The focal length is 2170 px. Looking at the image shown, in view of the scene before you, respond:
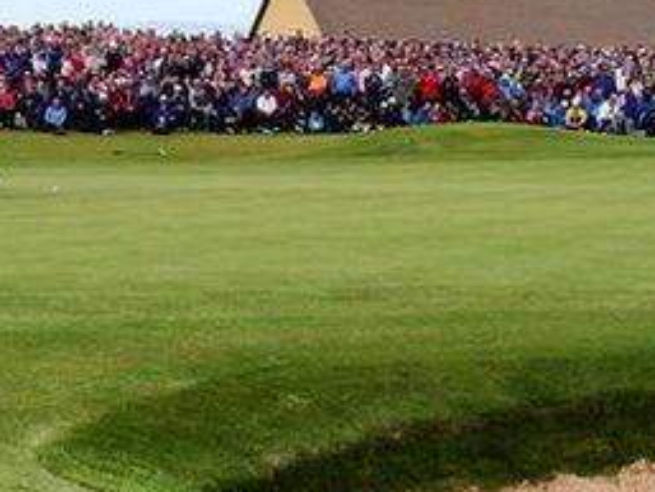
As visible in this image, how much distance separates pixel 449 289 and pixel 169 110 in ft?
139

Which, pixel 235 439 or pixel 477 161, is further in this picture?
pixel 477 161

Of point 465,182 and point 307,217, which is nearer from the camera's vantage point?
point 307,217

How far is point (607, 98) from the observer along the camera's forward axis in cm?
6787

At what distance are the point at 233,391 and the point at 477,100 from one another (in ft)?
169

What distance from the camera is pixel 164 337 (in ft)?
63.7

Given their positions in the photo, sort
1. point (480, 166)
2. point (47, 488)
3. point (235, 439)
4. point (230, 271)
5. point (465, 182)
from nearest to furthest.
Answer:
point (47, 488) < point (235, 439) < point (230, 271) < point (465, 182) < point (480, 166)

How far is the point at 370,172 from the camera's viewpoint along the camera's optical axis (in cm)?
5058

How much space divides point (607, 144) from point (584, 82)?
8850mm

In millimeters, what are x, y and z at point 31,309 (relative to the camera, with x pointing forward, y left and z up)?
(20435, 2777, -598)

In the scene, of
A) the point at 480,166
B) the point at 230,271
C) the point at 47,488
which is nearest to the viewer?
the point at 47,488

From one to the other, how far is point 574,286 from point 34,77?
1676 inches

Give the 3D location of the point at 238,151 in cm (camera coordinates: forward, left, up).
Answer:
(6079, 249, 263)

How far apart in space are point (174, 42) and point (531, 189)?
101ft

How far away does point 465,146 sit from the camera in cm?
6001

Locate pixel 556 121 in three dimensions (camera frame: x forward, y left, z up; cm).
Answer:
(6862, -724, 394)

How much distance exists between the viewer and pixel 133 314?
2057cm

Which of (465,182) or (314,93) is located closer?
(465,182)

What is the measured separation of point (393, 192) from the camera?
39441 mm

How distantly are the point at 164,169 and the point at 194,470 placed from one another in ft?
115

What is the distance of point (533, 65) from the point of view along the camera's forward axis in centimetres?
7395

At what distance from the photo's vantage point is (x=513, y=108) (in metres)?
69.4

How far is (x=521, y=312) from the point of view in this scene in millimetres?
21717
